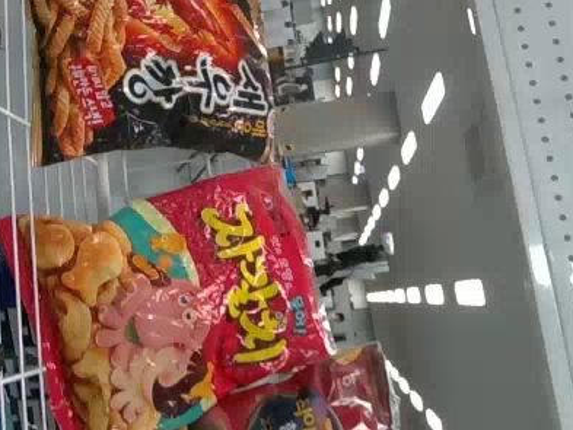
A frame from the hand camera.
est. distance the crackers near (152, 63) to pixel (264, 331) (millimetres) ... 220
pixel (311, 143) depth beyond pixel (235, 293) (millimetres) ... 6032
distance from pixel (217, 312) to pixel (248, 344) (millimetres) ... 41
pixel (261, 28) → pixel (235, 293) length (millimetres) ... 235
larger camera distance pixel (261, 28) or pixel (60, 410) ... pixel (261, 28)
